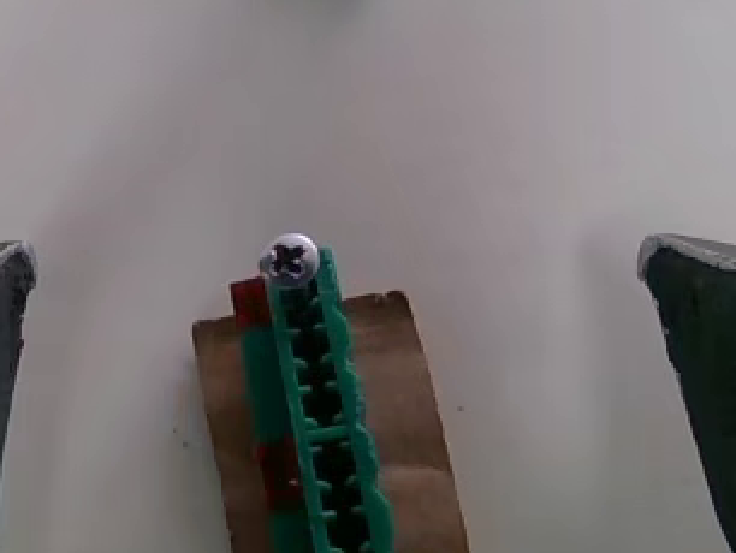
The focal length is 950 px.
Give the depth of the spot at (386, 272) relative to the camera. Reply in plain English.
The spot at (386, 272) sits about 11.6 centimeters away.

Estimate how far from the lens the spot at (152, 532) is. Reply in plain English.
Its depth is about 10.2 centimeters.

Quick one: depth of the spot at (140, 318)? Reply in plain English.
11.4 centimeters from the camera.

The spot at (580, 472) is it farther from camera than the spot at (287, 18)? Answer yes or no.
no

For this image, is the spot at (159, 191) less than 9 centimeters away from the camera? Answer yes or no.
no

